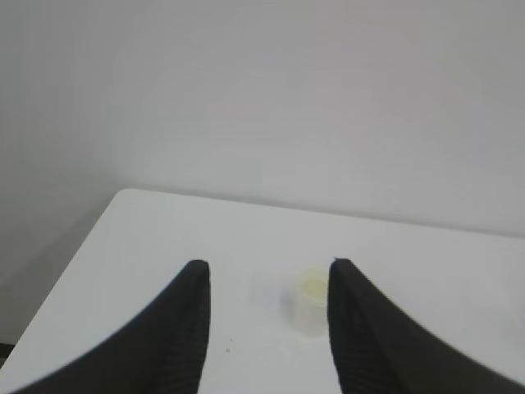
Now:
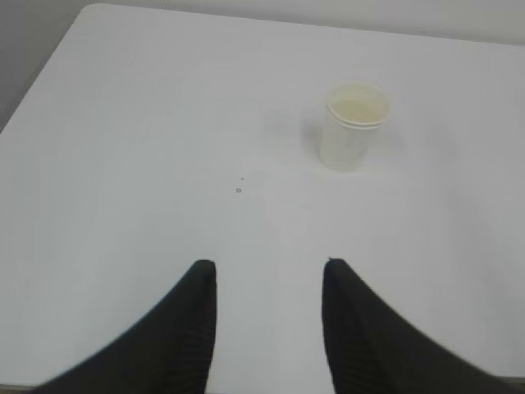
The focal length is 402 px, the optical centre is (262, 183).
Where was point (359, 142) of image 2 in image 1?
[322, 315]
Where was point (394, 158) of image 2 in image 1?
hidden
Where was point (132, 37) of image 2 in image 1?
[154, 216]
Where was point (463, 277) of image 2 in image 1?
out of view
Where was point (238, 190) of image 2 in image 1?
[227, 350]
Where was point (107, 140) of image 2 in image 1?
[128, 304]
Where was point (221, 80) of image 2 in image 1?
[220, 253]
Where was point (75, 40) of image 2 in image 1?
[110, 218]
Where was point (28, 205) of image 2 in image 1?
[64, 359]
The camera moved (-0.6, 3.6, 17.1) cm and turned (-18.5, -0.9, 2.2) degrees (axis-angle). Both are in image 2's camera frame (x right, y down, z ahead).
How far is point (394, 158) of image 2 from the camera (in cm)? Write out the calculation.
Same point in image 1: hidden, so can't triangulate
Depth ≈ 50.2 cm
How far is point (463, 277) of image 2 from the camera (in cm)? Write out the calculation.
Same point in image 1: out of view, so can't triangulate
Depth ≈ 40.3 cm
